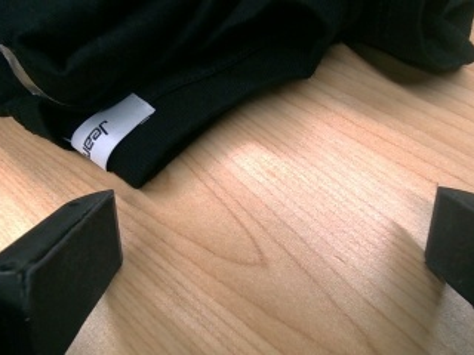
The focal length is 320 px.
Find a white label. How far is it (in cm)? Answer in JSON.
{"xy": [110, 129], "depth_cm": 9.9}
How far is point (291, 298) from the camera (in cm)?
9.1
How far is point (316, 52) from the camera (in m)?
0.109
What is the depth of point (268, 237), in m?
0.099
